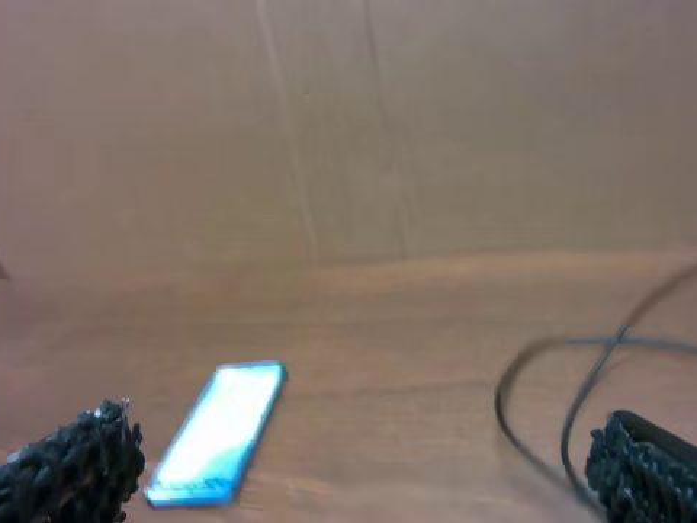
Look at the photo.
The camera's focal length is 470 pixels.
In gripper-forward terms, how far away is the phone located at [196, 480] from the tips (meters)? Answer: 0.192
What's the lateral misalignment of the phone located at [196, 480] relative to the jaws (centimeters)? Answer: left: 14.2
